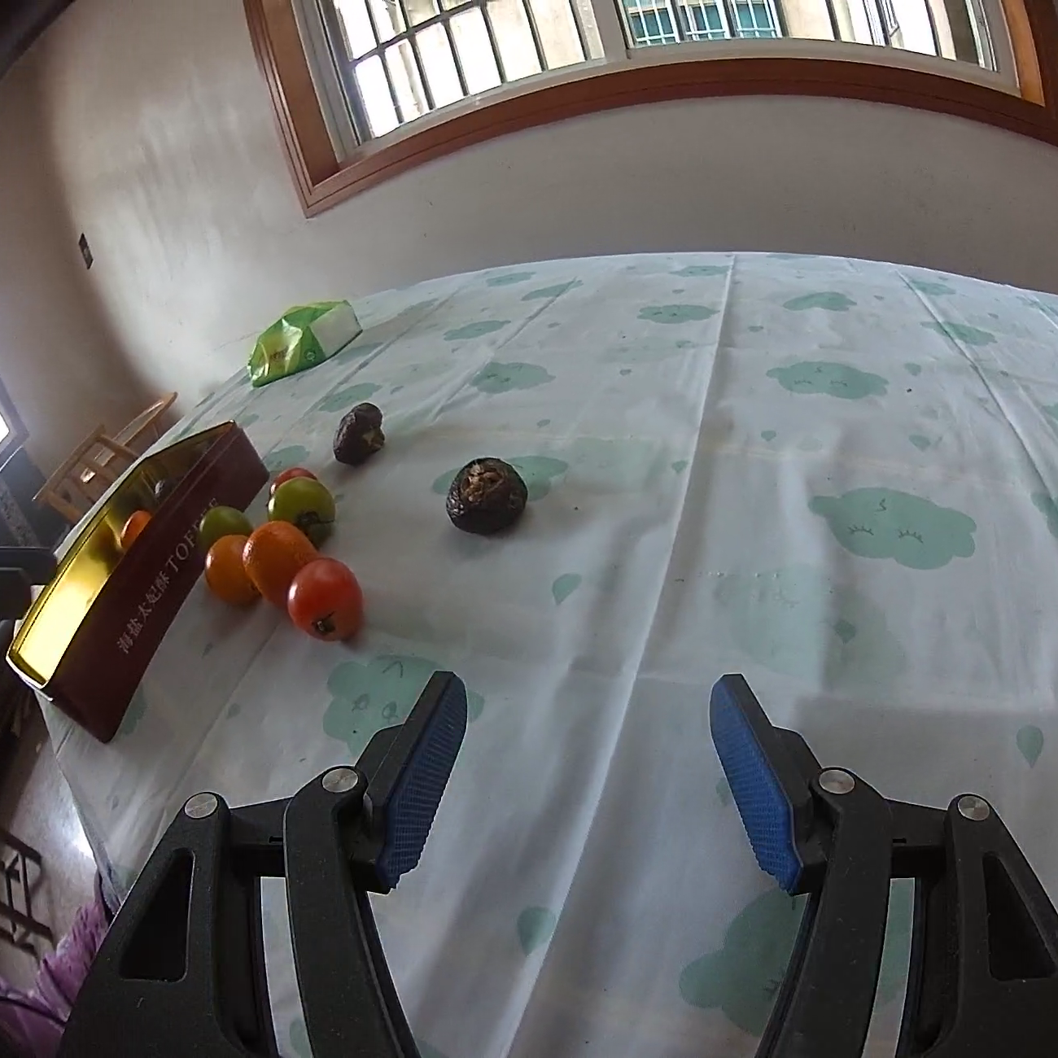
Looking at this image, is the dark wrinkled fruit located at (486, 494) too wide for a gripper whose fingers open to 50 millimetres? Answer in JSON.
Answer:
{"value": false}
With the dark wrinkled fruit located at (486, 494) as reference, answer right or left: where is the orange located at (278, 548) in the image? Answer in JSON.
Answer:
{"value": "left"}
